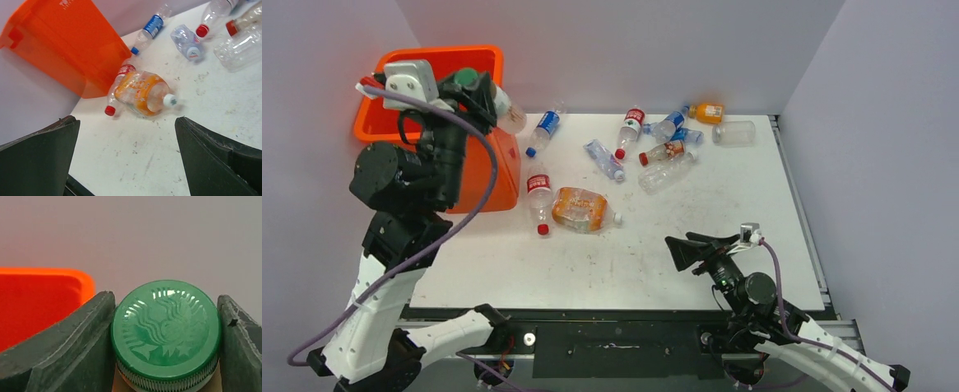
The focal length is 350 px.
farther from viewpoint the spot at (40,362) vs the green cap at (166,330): the green cap at (166,330)
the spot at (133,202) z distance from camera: 646 millimetres
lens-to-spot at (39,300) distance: 572 millimetres
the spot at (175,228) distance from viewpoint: 676 millimetres
